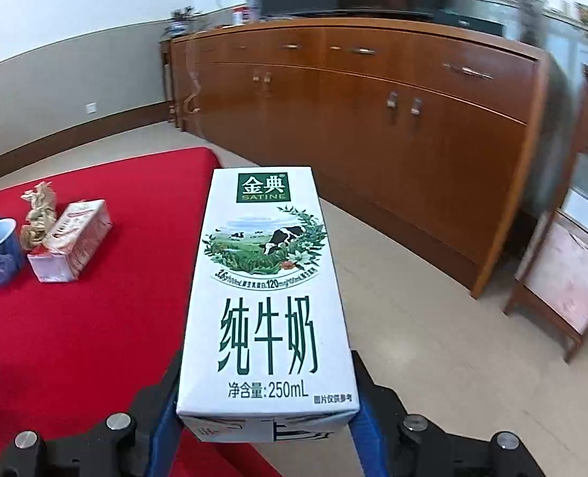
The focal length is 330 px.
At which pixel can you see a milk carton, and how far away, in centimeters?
268,301, 11.2 centimetres
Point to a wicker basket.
There isn't a wicker basket in this view.
